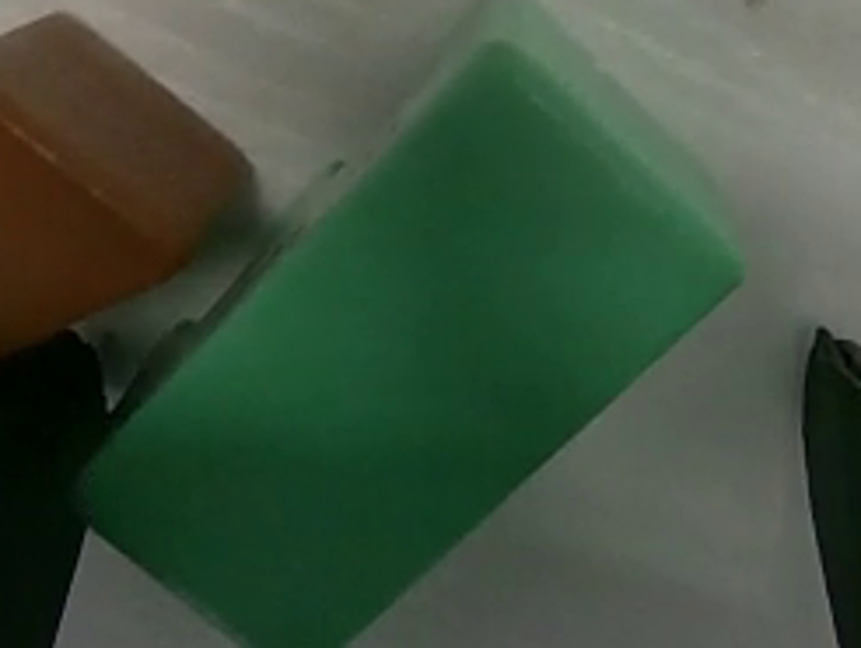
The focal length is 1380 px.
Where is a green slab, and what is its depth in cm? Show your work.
Pixel: (488, 278)
Edges: (290, 240), (526, 475)
Span in pixels = √((526 − 290)² + (475 − 240)²) = 333 px
Real span ≈ 2.9 cm
Distance = focal length × real span ÷ span in pixels = 1380 × 2.9 ÷ 333 = 12.0 cm
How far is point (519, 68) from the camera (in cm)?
11.1
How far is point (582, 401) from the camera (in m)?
0.118
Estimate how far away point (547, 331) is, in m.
0.116
